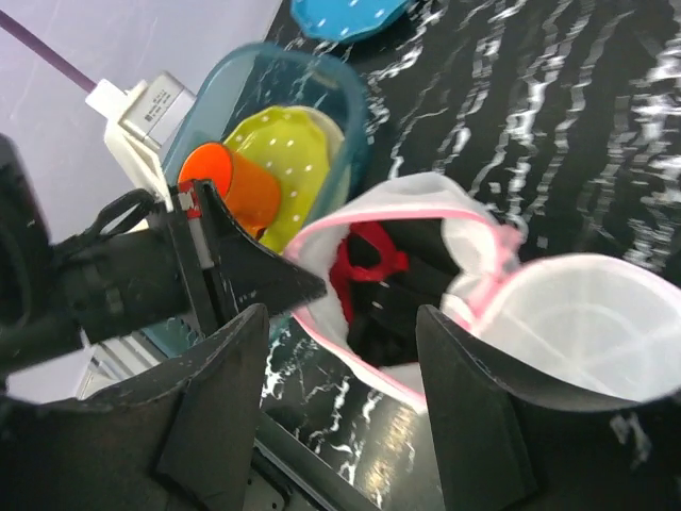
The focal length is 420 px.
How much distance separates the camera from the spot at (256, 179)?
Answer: 46 cm
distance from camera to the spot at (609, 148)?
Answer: 36 cm
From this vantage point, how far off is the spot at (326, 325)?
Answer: 32 cm
